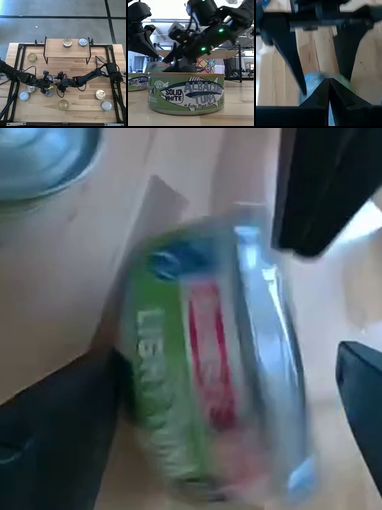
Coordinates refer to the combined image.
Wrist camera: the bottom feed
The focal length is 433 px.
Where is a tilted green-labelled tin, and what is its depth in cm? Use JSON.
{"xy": [219, 372], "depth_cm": 9.3}
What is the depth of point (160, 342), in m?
0.10
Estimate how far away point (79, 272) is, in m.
0.15
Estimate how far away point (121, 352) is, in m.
0.10
